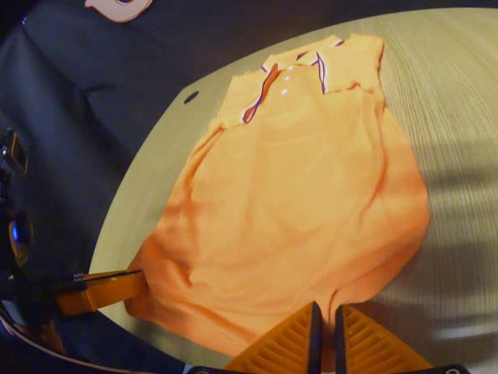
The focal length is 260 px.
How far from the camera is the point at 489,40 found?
196mm

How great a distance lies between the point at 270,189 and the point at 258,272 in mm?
95

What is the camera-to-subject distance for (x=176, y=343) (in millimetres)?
220

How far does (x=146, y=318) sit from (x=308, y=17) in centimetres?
75.8

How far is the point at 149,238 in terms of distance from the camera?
1.067 ft

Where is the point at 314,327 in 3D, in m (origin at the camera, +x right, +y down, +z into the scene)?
(0.028, 0.081, 0.110)

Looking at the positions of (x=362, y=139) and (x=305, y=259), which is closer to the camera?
(x=305, y=259)

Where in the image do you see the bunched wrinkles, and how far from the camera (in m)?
[361, 203], 0.183 m

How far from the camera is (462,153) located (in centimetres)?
15.4

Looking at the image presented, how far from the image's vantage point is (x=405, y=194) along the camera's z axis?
0.168 meters

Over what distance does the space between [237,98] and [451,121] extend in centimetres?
36.9

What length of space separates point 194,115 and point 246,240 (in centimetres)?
44.2

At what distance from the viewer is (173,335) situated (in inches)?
8.97

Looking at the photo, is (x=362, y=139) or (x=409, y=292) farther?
(x=362, y=139)

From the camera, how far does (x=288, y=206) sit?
0.754ft

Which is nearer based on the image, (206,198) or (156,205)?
(206,198)

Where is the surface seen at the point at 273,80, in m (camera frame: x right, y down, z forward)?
(0.033, -0.218, 0.430)

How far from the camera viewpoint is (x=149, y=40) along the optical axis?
2.187 feet
